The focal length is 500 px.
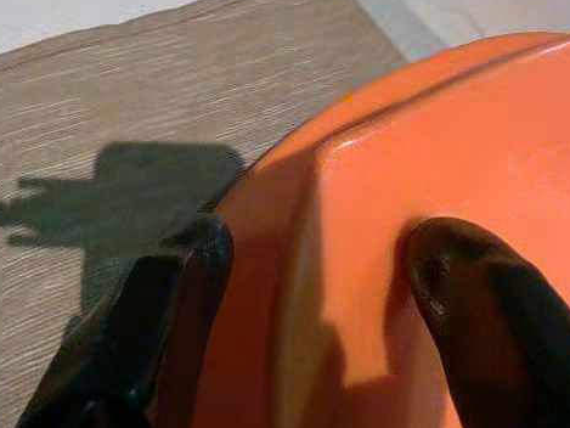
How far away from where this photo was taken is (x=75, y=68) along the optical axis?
0.193 m

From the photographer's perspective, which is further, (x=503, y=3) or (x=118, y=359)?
(x=503, y=3)

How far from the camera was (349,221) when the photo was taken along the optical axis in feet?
0.330

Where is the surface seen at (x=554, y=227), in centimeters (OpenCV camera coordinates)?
(6.8, 0.3, 12.5)

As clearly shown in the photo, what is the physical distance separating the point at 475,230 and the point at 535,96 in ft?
0.147

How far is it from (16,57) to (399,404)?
19.0 cm

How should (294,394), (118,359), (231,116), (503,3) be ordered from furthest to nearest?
(503,3), (231,116), (294,394), (118,359)

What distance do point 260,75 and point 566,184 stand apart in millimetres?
117

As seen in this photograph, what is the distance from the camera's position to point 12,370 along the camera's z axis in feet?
0.464

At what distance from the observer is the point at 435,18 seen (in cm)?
22.2

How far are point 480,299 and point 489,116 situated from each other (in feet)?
0.174

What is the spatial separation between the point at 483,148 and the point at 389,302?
42 millimetres

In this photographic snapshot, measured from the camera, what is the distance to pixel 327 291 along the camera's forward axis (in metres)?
0.097

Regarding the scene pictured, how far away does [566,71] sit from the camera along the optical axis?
11.6 centimetres

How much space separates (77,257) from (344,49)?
13.2cm

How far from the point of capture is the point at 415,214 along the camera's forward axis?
0.107 m

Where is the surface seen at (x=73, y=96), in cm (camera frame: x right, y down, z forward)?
(-8.0, -4.5, 18.5)

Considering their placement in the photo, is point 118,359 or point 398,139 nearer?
point 118,359

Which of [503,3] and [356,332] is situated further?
[503,3]

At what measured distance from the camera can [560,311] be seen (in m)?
0.070

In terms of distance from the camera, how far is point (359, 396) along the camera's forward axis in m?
0.097

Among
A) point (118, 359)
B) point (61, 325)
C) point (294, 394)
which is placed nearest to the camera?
point (118, 359)

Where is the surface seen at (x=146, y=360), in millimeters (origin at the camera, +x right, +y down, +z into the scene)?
(-17, 18, 62)
